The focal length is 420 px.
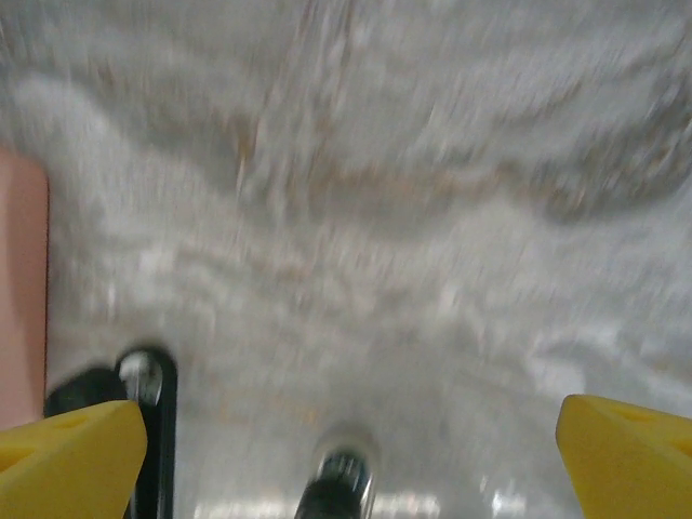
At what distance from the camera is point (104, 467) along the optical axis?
8.0 centimetres

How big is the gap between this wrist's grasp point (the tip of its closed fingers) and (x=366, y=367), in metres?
0.142

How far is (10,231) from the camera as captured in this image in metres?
0.228

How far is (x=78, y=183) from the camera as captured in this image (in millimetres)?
261

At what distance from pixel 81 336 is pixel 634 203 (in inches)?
12.77

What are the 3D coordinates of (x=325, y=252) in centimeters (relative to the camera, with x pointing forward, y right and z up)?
(24.0, -1.2, 0.4)

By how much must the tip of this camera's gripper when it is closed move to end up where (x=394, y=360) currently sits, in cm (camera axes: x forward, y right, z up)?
(13.8, 2.4, -2.0)

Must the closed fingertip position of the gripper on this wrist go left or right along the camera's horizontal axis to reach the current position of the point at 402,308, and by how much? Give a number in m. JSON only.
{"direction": "right", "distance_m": 0.029}

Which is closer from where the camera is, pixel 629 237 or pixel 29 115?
pixel 629 237

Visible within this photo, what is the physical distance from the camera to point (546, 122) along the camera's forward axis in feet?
0.758

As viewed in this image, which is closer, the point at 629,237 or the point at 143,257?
the point at 629,237

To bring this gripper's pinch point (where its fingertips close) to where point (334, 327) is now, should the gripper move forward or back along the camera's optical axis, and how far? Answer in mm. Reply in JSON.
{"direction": "forward", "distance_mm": 143}

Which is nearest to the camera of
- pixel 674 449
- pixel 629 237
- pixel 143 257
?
pixel 674 449

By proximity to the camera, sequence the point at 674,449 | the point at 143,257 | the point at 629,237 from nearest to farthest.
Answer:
1. the point at 674,449
2. the point at 629,237
3. the point at 143,257

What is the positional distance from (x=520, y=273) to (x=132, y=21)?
11.09 inches

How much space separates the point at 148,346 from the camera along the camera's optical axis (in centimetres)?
24.7

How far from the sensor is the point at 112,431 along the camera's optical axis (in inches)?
3.26

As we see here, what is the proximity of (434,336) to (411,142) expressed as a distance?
10.9cm

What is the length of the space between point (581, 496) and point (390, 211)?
0.559 feet

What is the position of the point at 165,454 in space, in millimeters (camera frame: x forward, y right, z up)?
(237, -103, -111)

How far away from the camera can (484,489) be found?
0.221 metres

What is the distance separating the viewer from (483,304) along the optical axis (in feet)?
0.748

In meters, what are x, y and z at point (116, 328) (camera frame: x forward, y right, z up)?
(0.251, -0.138, -0.041)

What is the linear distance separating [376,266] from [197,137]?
0.437 feet

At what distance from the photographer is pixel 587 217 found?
0.738 ft

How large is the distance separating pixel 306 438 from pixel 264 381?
0.039m
